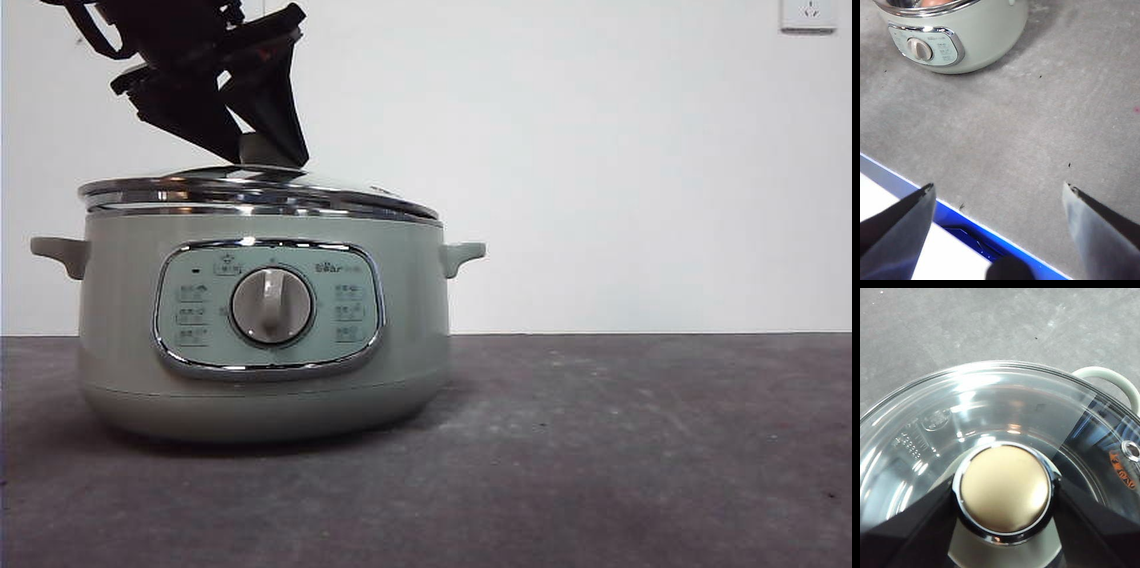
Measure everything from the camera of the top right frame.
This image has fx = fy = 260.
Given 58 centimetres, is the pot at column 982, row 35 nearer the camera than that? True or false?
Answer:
True.
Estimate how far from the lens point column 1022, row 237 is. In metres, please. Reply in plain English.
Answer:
Seen from the camera, point column 1022, row 237 lies at a depth of 0.334 metres.
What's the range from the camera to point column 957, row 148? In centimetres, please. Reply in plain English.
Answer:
The range from the camera to point column 957, row 148 is 40.8 centimetres.
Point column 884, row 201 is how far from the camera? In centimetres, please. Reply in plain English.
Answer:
Point column 884, row 201 is at a depth of 38.8 centimetres.
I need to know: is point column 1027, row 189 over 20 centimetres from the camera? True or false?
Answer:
True.
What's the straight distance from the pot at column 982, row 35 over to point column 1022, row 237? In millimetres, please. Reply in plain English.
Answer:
The actual distance between the pot at column 982, row 35 and point column 1022, row 237 is close to 290 millimetres.
